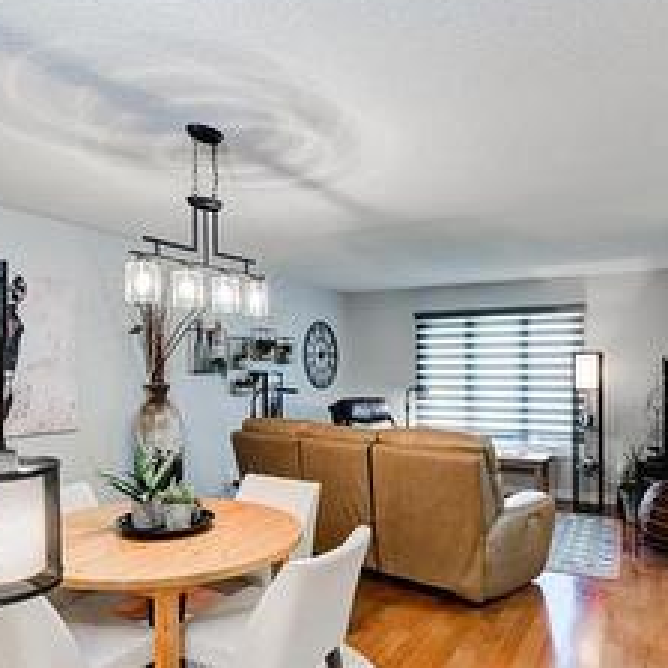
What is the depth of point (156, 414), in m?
2.309
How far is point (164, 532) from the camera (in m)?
2.211
